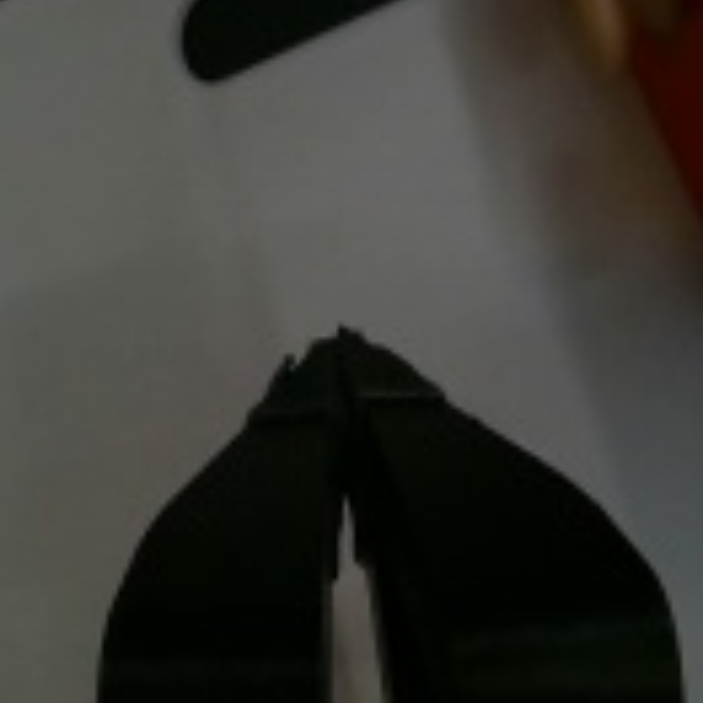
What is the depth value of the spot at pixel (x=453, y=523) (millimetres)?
88 mm.
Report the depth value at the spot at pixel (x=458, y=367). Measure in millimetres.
215 mm.
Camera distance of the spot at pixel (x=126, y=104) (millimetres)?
238 mm.
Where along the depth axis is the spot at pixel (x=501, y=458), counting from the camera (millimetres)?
100 mm.
